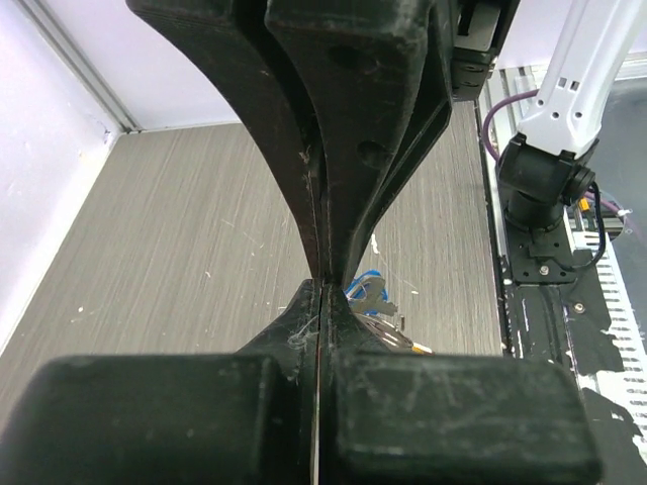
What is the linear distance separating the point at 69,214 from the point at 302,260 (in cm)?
47.0

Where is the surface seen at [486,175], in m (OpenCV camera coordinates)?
(0.234, -0.099, 0.567)

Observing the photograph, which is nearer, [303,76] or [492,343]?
[303,76]

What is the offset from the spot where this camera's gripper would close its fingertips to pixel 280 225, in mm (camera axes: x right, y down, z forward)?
(-63, -45, 450)

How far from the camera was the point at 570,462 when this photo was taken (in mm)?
30

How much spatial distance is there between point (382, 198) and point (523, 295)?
0.389m

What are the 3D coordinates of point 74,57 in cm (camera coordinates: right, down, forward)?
(-46.3, -34.8, 72.6)

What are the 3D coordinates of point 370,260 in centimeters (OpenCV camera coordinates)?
(6.3, 2.1, 53.4)

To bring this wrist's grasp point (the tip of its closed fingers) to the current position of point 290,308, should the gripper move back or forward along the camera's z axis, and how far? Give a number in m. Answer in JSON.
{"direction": "back", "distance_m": 0.037}

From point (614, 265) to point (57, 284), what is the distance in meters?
0.796

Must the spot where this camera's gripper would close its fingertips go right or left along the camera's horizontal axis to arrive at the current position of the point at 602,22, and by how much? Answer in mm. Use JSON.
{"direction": "right", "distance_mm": 220}

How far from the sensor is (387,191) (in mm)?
146

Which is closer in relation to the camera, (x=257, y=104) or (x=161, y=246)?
(x=257, y=104)

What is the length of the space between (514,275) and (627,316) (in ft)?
0.391

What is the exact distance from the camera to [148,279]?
602 mm

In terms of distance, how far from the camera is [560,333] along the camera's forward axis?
1.415ft

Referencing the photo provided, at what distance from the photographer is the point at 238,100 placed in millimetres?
88

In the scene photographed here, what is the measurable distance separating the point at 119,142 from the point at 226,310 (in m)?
0.499

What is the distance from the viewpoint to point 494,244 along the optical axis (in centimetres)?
50.8

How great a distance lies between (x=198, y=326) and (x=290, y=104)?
0.504 metres

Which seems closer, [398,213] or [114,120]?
[398,213]

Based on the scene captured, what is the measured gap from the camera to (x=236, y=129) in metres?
0.751

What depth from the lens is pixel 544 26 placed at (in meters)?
0.609

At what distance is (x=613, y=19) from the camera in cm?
30.3

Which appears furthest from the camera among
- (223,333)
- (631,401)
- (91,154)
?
(91,154)

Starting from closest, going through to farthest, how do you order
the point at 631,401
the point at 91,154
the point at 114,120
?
the point at 631,401, the point at 91,154, the point at 114,120

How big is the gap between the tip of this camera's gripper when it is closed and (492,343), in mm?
362
